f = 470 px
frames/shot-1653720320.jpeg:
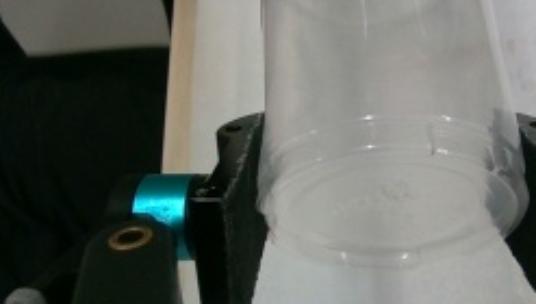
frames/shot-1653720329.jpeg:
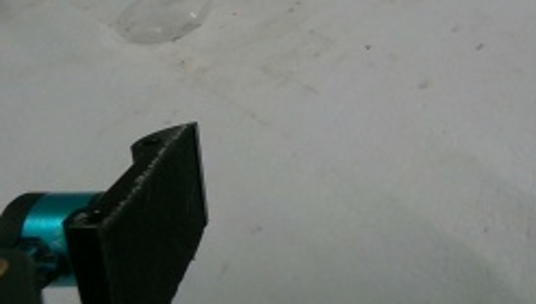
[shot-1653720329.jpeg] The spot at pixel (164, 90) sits 19.2 centimetres from the camera.
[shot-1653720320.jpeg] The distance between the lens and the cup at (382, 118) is 7.6 centimetres.
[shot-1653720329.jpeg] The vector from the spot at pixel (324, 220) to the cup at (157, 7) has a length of 15.0 centimetres.
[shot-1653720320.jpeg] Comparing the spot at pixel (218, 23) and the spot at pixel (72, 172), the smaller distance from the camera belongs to the spot at pixel (218, 23).
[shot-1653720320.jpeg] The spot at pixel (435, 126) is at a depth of 7.5 centimetres.
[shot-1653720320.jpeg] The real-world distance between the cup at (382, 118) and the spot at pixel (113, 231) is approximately 4.5 centimetres.
